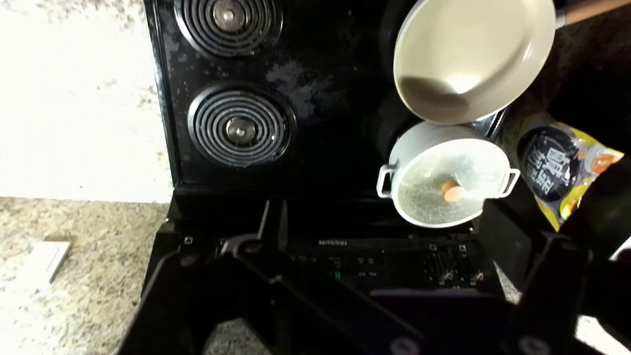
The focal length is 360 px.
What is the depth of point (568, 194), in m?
0.72
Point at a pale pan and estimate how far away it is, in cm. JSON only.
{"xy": [473, 59], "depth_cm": 72.9}
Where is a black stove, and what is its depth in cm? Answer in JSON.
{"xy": [335, 172], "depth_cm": 89.2}
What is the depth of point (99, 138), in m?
0.84
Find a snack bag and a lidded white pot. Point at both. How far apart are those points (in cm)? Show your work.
Snack bag: pixel (552, 167), depth ≈ 74.2 cm
Lidded white pot: pixel (443, 177), depth ≈ 78.2 cm
Offset in the image plane ≈ 20.9 cm
Depth offset = 78.2 - 74.2 = 4.0 cm
Distance = √(offset in the image plane² + depth offset²) = √(20.9² + 4.0²) = 21.3 cm
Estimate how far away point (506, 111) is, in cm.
81.7
